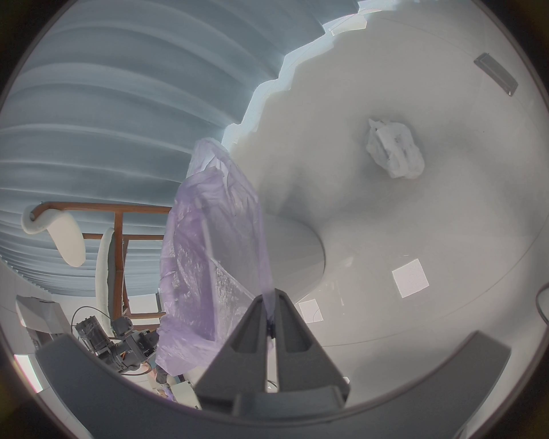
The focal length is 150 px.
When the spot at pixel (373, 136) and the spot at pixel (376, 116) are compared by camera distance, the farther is the spot at pixel (376, 116).
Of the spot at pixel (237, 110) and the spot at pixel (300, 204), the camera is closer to the spot at pixel (300, 204).
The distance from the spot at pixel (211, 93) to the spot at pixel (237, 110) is 11.4 centimeters.
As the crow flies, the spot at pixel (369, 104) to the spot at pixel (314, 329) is 50.1 centimeters.
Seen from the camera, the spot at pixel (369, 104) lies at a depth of 22.7 centimeters.
